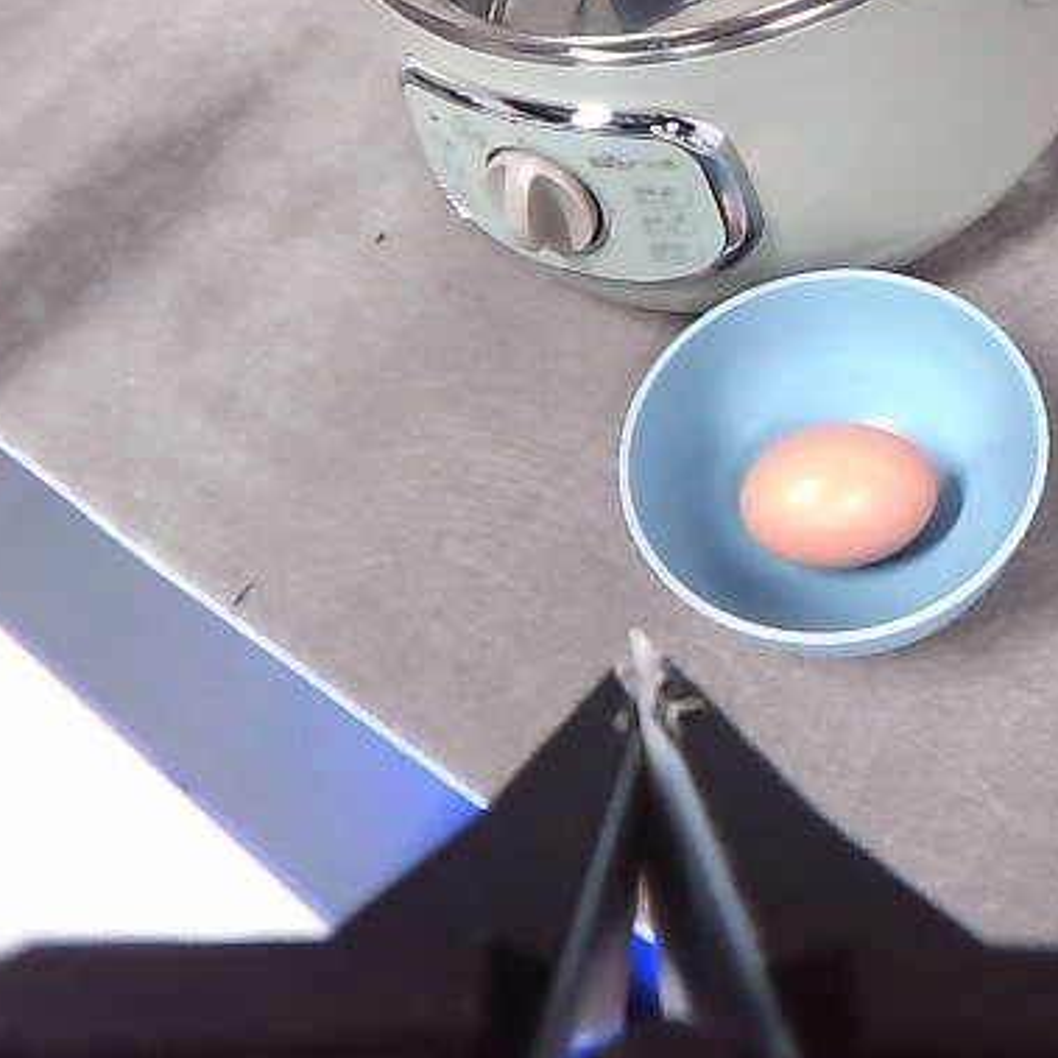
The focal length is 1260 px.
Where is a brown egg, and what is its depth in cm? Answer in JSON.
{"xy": [841, 495], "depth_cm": 36.5}
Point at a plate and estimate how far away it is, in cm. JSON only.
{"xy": [679, 389], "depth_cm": 38.2}
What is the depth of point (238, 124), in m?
0.570
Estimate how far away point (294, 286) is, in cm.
51.2
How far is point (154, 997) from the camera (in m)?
0.054
